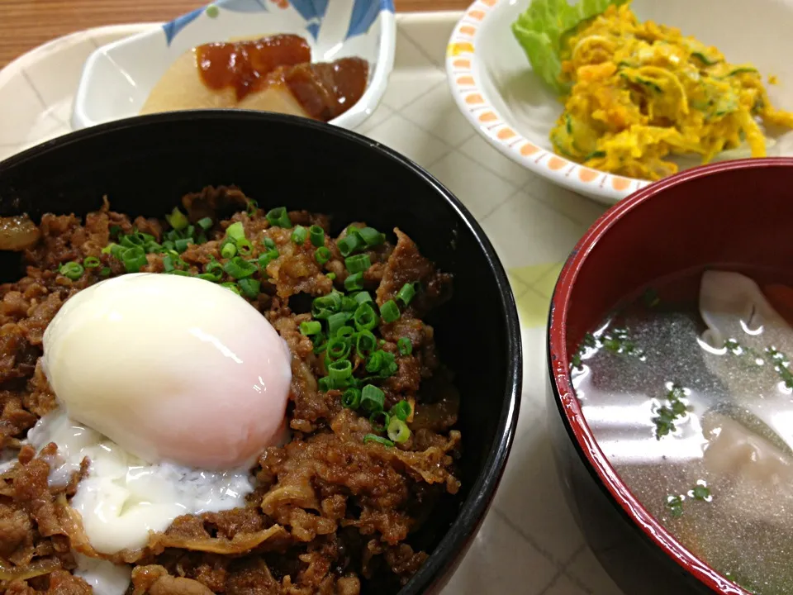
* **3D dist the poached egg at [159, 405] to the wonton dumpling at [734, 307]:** 147 millimeters.
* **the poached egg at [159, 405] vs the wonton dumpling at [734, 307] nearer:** The poached egg.
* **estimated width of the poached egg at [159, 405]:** 52 millimeters.
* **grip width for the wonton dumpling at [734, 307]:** 26 millimeters.
